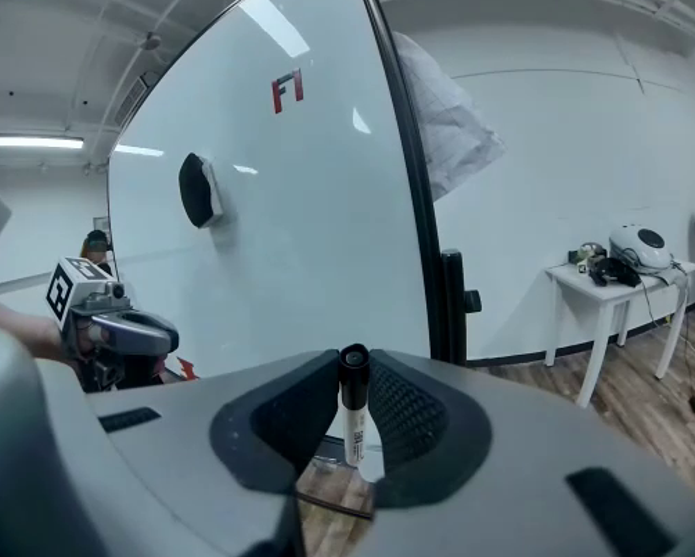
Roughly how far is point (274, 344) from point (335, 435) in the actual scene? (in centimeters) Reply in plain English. I get 19.9 cm.
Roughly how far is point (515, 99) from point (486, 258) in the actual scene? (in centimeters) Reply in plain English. I get 116.9 cm.
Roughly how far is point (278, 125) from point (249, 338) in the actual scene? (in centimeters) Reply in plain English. I get 34.4 cm.
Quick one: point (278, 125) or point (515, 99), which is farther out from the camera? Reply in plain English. Point (515, 99) is more distant.
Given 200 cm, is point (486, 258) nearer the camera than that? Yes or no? yes
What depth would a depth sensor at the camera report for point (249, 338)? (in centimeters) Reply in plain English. The depth is 35.0 cm.
